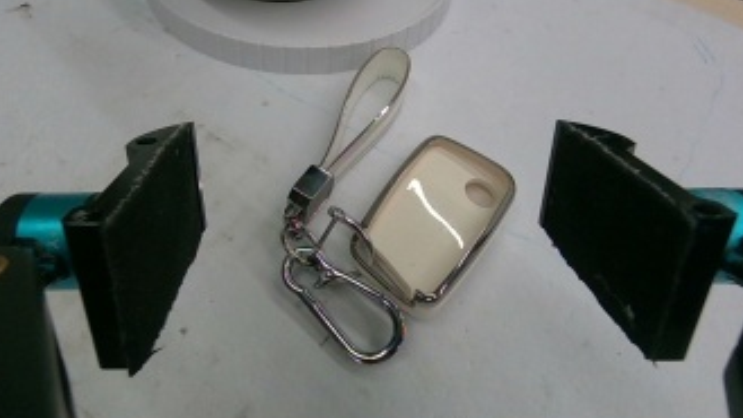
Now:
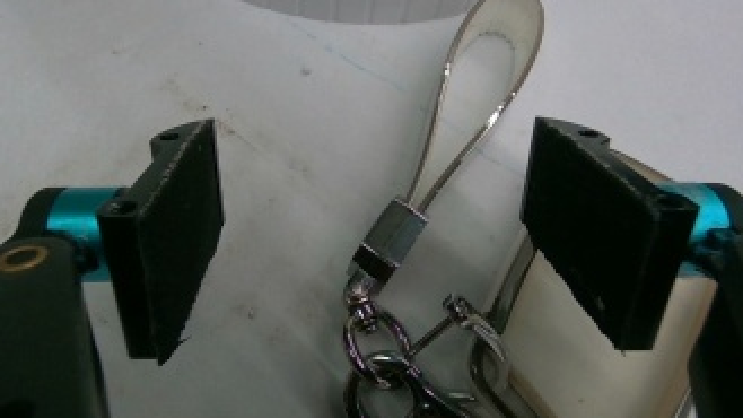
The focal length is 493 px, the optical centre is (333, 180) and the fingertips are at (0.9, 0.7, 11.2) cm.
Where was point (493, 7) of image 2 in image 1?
[381, 61]
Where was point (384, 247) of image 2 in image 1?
[305, 188]
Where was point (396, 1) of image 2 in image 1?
[322, 59]
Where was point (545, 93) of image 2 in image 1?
[417, 112]
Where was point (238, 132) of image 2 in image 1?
[222, 139]
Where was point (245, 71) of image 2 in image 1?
[227, 104]
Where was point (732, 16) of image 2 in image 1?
[546, 63]
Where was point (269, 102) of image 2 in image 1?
[242, 122]
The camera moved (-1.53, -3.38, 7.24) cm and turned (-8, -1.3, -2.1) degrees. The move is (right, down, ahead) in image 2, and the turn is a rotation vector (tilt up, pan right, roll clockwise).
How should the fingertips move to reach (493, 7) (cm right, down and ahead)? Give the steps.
In image 1: (381, 61)
Lens distortion: small
With the camera's turn undone = (381, 61) rotated by (8, 1.3, 2.1) degrees = (401, -13)
Disparity in x = 401 − 493 = -92 px
Pixels from centre = 401 − 333 = 68 px
Depth = (focal length × move right − pixels from centre × move ahead) / disparity = (493 × (-1.53) − 68 × 7.24) / (-92) = (-754.29 − 492.32) / (-92) = -1246.61 / (-92) = 13.6 cm
Right of the camera = (x − centre x) × depth / focal length = (493 − 333) × 13.6 / 493 = 4.4 cm
Down from the camera = (y − centre y) × depth / focal length = (7 − 180) × 13.6 / 493 = -4.8 cm
Offset = (right, down, depth) − fingertips = (4.4, -4.8, 13.6) − (0.9, 0.7, 11.2) = (3.5, -5.5, 2.4) cm
Is that point where the fingertips would close? no
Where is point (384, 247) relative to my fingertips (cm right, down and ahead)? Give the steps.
In image 1: (305, 188)
Lens distortion: small
With the camera's turn undone = (305, 188) rotated by (8, 1.3, 2.1) degrees = (317, 118)
Disparity in y = 118 − 247 = -129 px
Pixels from centre = 118 − 180 = -62 px
Depth = (focal length × move down − pixels from centre × move ahead) / disparity = (493 × (-3.38) − (-62) × 7.24) / (-129) = (-1666.34 − (-448.88)) / (-129) = -1217.46 / (-129) = 9.4 cm
Right of the camera = (x − centre x) × depth / focal length = (384 − 333) × 9.4 / 493 = 1.0 cm
Down from the camera = (y − centre y) × depth / focal length = (247 − 180) × 9.4 / 493 = 1.3 cm
Offset = (right, down, depth) − fingertips = (1.0, 1.3, 9.4) − (0.9, 0.7, 11.2) = (0.1, 0.6, -1.8) cm
Is that point where the fingertips would close? yes
